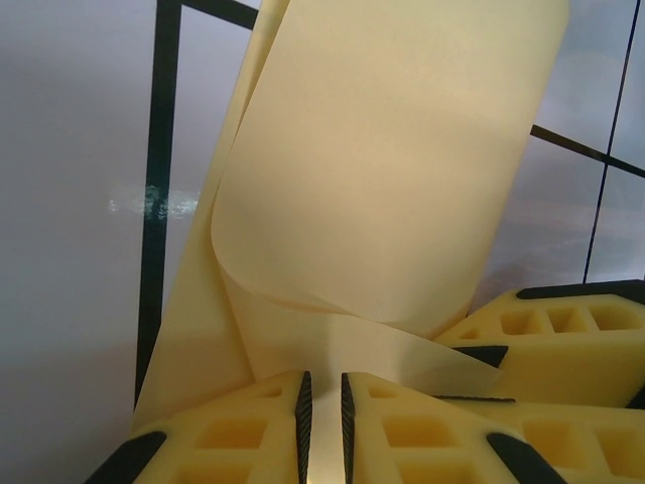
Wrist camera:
Range to the paper @ [382, 182]? A rough figure will do. Write numbers in words.
Ten centimetres
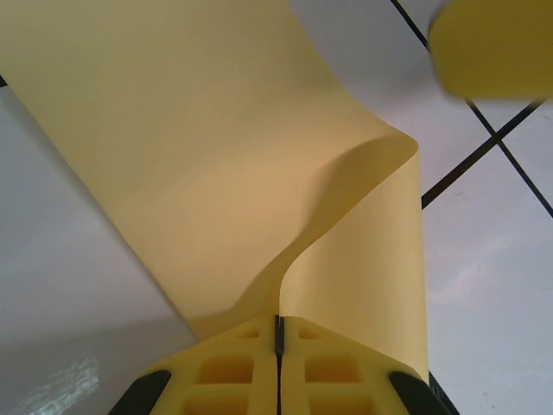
Range to the paper @ [216, 156]? A rough figure will do. Write numbers in words.
Eleven centimetres
